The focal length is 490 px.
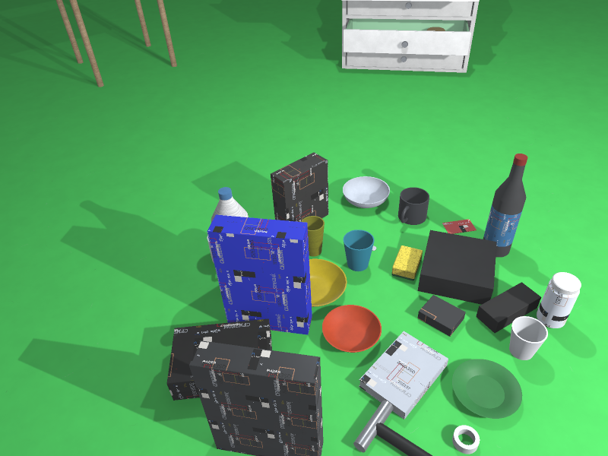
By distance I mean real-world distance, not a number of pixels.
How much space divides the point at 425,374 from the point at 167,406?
0.56m

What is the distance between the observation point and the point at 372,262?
1.36 m

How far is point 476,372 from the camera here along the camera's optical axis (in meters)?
1.07

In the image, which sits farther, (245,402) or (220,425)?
(220,425)

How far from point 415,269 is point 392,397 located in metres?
0.38

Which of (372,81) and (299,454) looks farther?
(372,81)

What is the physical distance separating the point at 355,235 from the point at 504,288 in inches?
16.03

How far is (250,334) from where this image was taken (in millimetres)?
1104

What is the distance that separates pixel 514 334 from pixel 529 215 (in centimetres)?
54.5

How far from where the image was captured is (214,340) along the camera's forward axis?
3.588 feet

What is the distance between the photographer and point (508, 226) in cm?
127.7

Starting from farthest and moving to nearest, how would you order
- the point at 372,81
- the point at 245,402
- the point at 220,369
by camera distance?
the point at 372,81, the point at 245,402, the point at 220,369

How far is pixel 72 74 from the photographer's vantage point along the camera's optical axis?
2.49m

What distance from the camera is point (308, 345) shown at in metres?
1.15

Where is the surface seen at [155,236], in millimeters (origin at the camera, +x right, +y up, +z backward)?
(-451, -27, -1482)

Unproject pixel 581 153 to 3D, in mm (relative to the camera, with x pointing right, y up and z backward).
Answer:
(980, 262, -1727)

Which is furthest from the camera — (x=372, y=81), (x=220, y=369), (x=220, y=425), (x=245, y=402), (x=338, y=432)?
(x=372, y=81)

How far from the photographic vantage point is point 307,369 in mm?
771

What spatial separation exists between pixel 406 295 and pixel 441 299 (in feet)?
0.30

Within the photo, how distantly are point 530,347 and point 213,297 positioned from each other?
0.77 meters

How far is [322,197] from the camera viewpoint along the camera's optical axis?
146.4cm

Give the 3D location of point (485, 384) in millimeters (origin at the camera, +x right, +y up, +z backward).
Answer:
(390, -336, -1051)

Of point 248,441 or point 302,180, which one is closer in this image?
point 248,441
